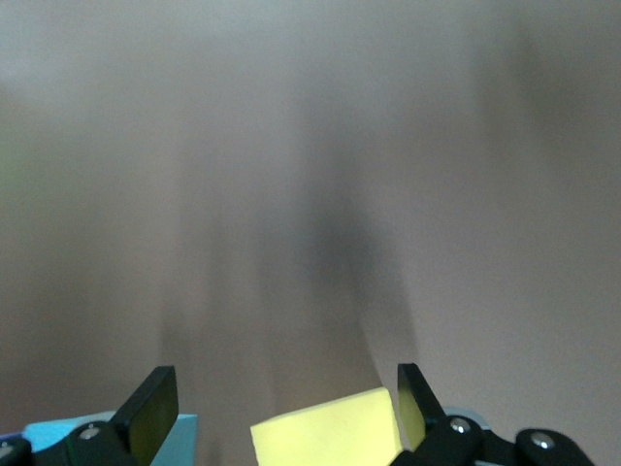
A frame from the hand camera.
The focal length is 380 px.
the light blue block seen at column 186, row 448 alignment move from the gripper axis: 6 centimeters left, 7 centimeters down.
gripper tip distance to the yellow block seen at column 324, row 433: 3 centimeters.
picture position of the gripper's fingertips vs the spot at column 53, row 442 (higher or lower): Higher.
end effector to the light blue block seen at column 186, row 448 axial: 4 centimeters.
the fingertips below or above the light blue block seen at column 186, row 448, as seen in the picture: Above.
